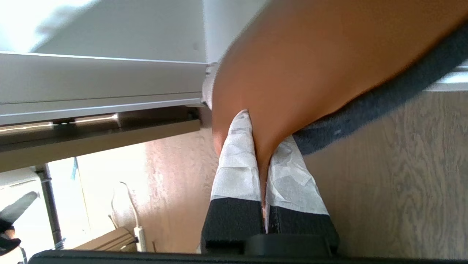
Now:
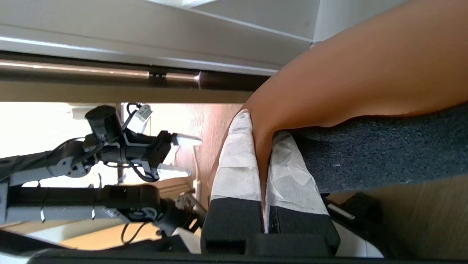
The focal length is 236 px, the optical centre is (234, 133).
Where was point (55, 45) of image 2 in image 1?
out of view
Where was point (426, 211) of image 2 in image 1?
[333, 206]
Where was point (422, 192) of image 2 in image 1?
[325, 189]
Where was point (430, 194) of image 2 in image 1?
[331, 190]
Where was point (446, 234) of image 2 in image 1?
[352, 223]
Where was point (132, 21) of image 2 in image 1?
out of view
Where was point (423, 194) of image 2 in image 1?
[326, 191]
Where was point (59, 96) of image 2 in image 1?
out of view
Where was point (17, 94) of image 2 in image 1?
out of view
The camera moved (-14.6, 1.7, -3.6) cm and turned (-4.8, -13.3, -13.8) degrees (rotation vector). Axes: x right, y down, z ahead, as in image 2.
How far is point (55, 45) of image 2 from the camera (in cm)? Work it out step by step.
Match in image 1: out of view, so can't triangulate
Depth ≈ 41.5 cm
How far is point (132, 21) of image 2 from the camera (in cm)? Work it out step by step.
Match in image 1: out of view, so can't triangulate
Depth ≈ 45.8 cm
